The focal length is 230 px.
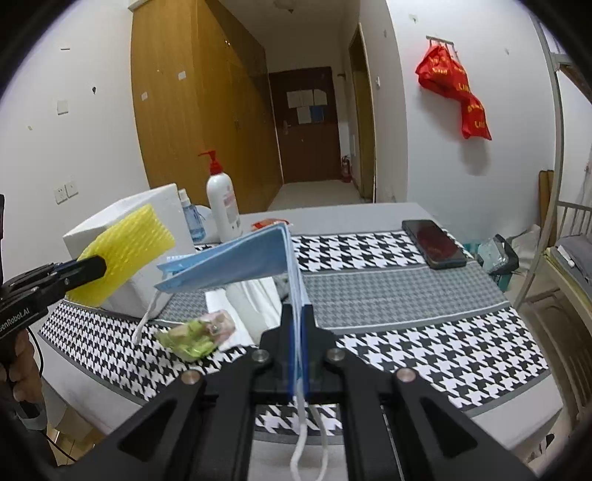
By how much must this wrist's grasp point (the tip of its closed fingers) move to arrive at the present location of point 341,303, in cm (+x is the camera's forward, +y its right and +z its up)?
(15.5, 5.7, -3.0)

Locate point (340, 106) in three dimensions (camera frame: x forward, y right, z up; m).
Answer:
(3.139, 0.721, 2.391)

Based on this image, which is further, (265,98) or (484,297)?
(265,98)

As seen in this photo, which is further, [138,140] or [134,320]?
[138,140]

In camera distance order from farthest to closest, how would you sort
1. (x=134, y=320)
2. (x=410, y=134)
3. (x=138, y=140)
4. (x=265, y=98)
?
(x=265, y=98) → (x=138, y=140) → (x=410, y=134) → (x=134, y=320)

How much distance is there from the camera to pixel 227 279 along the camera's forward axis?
5.24 inches

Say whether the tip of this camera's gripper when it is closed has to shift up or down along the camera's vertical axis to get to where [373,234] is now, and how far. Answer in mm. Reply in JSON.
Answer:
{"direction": "up", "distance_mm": 71}

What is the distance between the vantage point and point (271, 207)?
2.95m

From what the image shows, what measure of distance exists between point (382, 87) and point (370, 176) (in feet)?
4.67

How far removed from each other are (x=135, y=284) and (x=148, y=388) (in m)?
0.14

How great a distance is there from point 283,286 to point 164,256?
197mm

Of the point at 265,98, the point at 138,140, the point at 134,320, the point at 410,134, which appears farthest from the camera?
the point at 265,98

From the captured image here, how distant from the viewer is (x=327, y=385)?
6.9cm

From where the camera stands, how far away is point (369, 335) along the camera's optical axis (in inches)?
9.19

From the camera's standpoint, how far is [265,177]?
9.244 feet

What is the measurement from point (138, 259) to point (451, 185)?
1567 millimetres

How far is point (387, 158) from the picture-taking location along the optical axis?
1.52 m

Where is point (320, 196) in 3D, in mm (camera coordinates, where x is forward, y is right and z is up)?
(3087, 336, 768)

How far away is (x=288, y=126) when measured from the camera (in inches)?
134.09

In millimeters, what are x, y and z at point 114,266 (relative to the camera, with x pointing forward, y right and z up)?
(142, -148, -12)

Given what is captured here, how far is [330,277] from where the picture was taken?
33.4 cm

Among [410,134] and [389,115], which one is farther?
[389,115]

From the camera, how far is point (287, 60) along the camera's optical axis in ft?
9.10

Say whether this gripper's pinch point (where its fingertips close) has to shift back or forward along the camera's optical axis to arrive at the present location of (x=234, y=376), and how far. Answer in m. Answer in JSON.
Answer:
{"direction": "back", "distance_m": 0.062}

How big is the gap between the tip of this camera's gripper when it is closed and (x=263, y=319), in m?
0.14

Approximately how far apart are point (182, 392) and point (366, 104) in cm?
290.5

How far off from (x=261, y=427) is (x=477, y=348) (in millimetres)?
240
